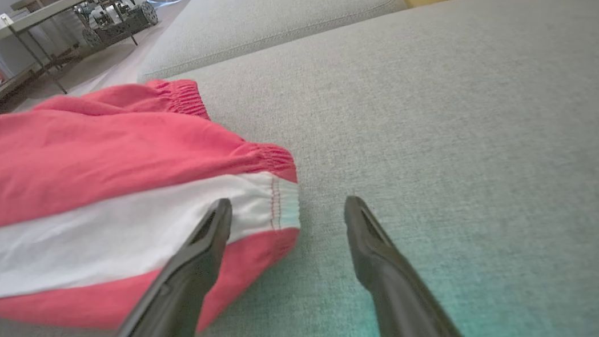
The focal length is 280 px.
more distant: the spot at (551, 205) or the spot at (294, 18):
spot at (294, 18)
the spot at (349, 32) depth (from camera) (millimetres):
289
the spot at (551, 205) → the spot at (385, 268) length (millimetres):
97
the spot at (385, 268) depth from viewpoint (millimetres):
75
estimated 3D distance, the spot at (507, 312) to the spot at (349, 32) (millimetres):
267
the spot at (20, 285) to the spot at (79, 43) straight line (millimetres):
3162
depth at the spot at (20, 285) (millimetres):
108
